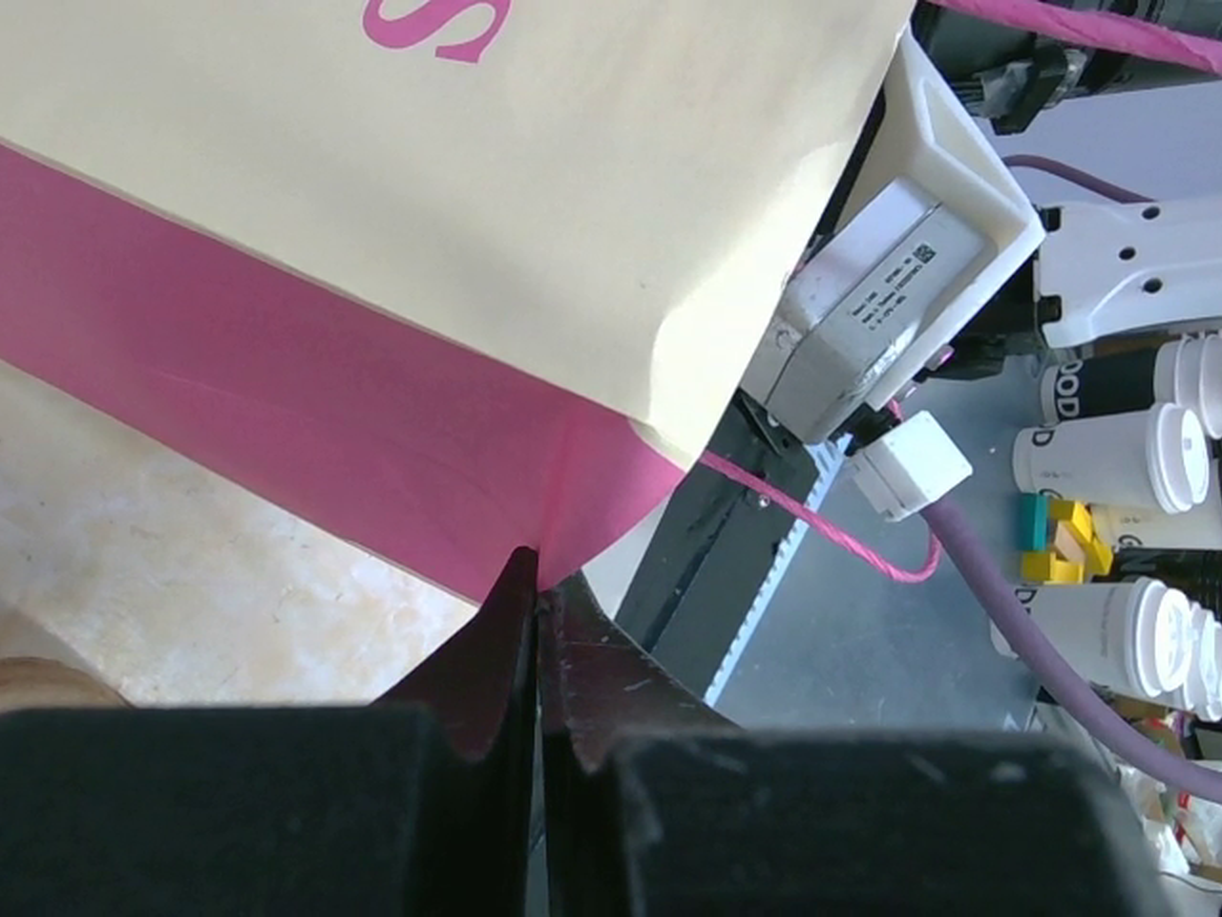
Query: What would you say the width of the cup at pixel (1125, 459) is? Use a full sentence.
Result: Edge to edge, the cup at pixel (1125, 459) spans 7.4 cm.
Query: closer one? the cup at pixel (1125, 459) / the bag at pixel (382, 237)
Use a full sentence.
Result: Of the two, the cup at pixel (1125, 459) and the bag at pixel (382, 237), the one nearest the camera is the bag.
